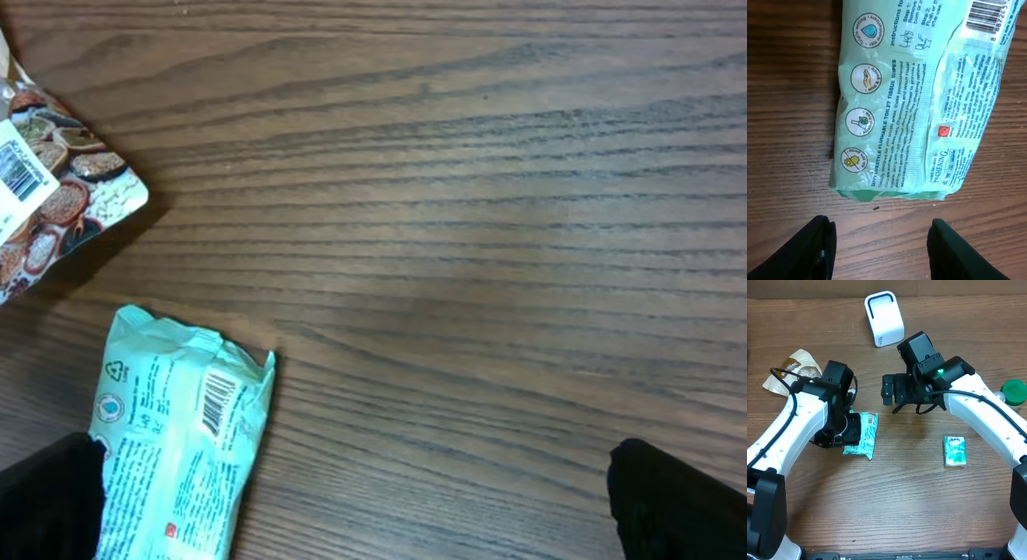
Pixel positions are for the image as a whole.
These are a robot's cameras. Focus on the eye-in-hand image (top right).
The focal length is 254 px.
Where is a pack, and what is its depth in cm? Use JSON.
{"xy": [914, 101], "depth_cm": 11.3}
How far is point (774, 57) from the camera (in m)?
0.118
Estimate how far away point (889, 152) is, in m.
0.120
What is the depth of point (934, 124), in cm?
12.1
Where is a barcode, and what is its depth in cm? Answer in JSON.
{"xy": [993, 11], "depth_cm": 10.2}
